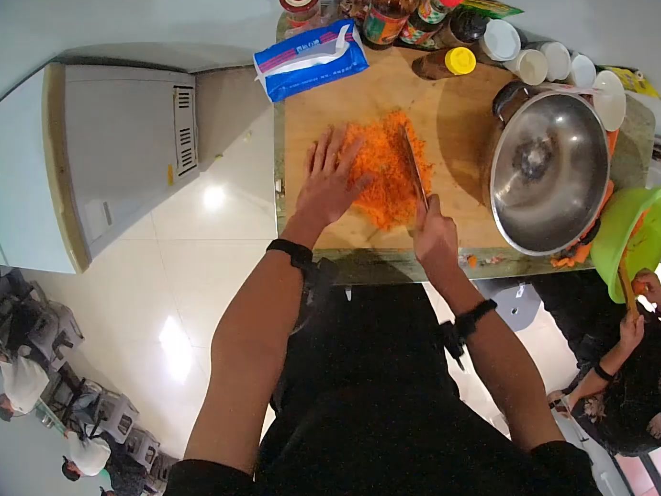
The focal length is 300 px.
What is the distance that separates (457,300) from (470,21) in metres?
0.480

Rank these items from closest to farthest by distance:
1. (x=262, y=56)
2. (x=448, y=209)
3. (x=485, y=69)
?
(x=262, y=56)
(x=485, y=69)
(x=448, y=209)

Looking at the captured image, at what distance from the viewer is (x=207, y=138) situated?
4.006 feet

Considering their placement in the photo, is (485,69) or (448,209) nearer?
(485,69)

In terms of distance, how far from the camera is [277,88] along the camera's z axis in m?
0.417

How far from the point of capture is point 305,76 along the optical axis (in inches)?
15.77

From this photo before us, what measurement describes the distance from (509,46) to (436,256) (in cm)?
42.3

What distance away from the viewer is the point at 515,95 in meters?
0.367

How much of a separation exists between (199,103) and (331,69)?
103.1 cm

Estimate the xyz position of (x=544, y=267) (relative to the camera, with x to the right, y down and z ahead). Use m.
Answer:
(0.627, 0.064, 0.698)

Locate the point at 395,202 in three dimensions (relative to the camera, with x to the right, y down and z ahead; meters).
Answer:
(0.129, -0.090, 0.568)

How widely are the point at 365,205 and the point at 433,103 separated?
239 millimetres

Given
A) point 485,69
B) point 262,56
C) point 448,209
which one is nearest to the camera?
point 262,56

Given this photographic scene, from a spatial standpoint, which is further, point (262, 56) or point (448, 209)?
point (448, 209)

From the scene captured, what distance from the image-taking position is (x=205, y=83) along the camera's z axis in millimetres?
1079

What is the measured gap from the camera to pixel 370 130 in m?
0.506

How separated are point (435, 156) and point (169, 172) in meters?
0.968

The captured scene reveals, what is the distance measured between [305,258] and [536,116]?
564 mm

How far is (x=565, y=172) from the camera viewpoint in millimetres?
505

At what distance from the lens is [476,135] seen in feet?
1.643

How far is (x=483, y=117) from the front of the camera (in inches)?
19.26

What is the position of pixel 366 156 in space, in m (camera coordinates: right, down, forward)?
(0.062, -0.165, 0.509)
